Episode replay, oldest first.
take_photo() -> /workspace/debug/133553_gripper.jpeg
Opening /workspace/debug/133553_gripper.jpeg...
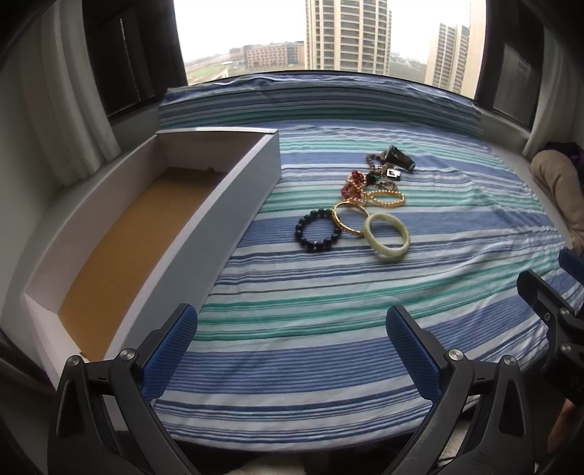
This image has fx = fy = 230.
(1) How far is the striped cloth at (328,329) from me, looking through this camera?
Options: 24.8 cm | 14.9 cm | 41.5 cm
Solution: 24.8 cm
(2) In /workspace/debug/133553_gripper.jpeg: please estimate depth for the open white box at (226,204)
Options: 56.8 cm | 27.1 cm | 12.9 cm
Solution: 27.1 cm
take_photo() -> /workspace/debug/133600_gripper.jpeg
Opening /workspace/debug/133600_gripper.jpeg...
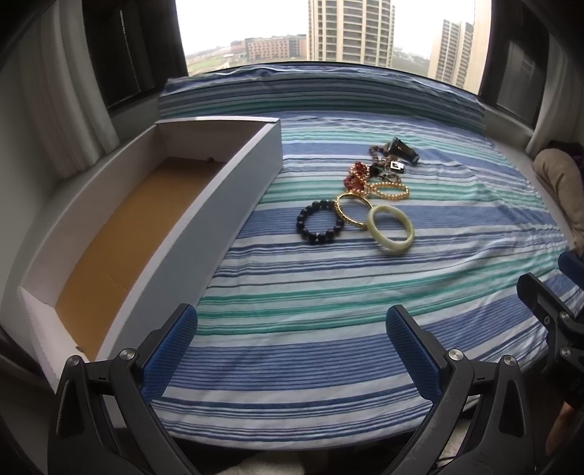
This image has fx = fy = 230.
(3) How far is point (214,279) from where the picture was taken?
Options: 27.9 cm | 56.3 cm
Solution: 27.9 cm
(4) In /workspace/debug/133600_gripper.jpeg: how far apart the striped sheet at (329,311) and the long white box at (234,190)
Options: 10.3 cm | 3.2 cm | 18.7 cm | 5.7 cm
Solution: 18.7 cm
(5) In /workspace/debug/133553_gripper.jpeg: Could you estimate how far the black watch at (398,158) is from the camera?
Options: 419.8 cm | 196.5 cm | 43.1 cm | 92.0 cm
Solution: 43.1 cm
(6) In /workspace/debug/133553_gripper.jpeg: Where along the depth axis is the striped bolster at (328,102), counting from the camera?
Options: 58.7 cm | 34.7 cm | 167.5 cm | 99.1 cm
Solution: 58.7 cm
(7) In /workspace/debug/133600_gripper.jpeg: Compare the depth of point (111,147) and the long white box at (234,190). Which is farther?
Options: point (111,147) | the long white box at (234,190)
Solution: point (111,147)
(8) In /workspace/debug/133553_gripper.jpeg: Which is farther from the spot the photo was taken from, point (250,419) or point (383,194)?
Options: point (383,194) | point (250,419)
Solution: point (383,194)
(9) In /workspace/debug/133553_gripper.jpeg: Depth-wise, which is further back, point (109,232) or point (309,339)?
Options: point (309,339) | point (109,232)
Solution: point (109,232)
